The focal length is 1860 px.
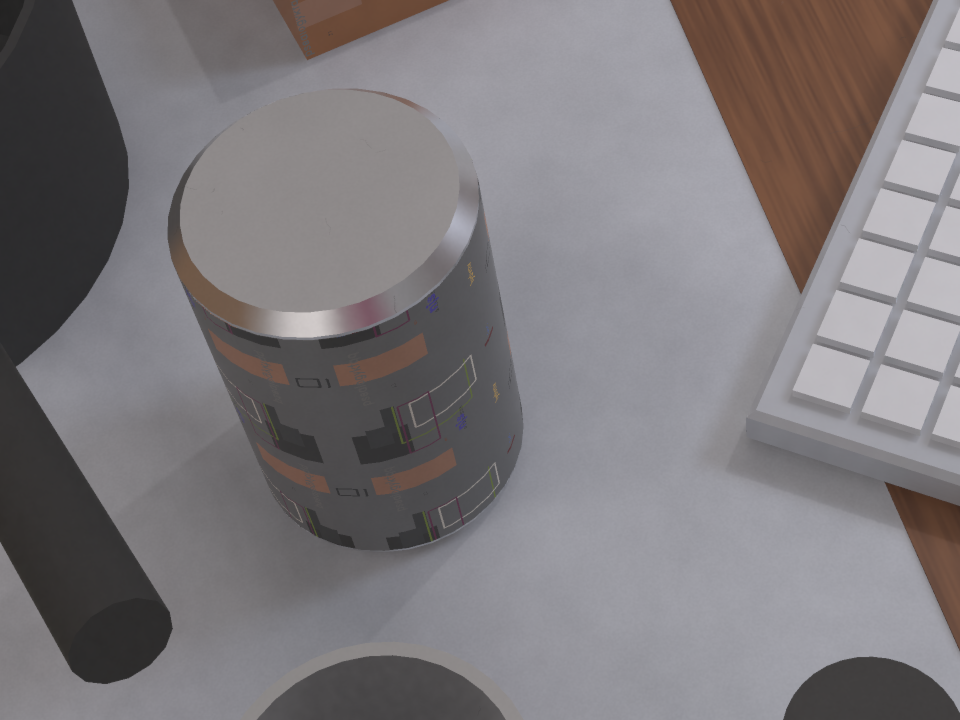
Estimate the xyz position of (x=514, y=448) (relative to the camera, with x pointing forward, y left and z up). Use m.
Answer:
(0.504, -0.009, -0.024)

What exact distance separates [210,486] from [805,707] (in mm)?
251

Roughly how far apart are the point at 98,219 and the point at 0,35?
10.5 centimetres

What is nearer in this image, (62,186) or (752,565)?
(752,565)

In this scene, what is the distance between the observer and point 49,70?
51.5cm

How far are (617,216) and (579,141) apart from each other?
0.106 feet

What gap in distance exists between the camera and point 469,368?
17.82 inches

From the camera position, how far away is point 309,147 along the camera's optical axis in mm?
441

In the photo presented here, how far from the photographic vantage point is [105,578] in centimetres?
36.7

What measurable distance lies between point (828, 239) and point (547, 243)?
0.274ft

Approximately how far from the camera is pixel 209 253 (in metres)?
0.427

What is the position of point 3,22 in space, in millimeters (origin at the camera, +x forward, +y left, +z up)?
(621, 159, 113)

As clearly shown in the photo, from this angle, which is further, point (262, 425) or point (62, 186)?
point (62, 186)

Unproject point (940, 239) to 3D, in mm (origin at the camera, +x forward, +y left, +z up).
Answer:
(517, -128, 33)

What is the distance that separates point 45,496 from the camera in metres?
0.385

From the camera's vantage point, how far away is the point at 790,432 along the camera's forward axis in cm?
49.5

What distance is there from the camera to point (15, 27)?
49.7cm

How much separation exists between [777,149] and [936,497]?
0.128 meters

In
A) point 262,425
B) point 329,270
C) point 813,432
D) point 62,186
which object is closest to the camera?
point 329,270

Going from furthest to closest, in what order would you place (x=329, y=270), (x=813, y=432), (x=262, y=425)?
(x=813, y=432) > (x=262, y=425) > (x=329, y=270)

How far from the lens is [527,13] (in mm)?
609

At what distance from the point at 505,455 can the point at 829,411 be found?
87 millimetres

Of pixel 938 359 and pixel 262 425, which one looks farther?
pixel 938 359
